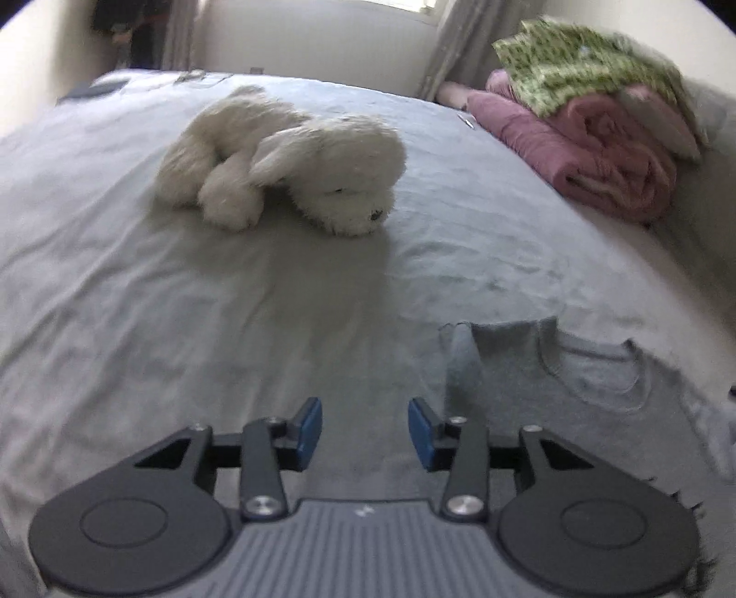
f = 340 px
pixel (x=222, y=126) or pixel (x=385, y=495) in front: pixel (x=385, y=495)
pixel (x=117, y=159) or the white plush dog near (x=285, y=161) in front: white plush dog near (x=285, y=161)
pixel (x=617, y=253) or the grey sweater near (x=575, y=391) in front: grey sweater near (x=575, y=391)
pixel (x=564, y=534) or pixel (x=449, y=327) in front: pixel (x=564, y=534)
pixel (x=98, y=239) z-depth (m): 0.256
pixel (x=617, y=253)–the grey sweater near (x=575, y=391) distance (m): 0.463
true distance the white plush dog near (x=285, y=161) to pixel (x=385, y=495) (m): 0.271
